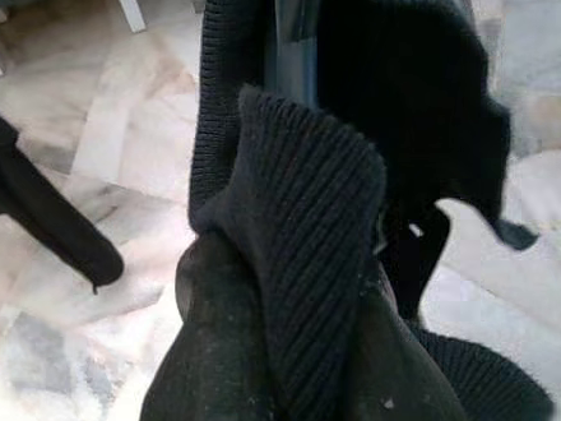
Give the depth of pixel (63, 143) relative to the camera. Use inches. Round it.
44in
Camera-to-pixel (249, 21) range? Use inches. Round it.
4in
Estimate the real-world distance between pixel (69, 246) and pixel (63, 143). Use inches. Round it.
19in
Which one is farther, camera-wise: pixel (269, 105) or pixel (23, 405)?
Pixel (23, 405)
Distance between pixel (139, 142) and pixel (342, 413) please
Use inches. Round it.
43in
checking depth order, pixel (69, 246) or pixel (342, 413) nearer the camera?
Pixel (342, 413)
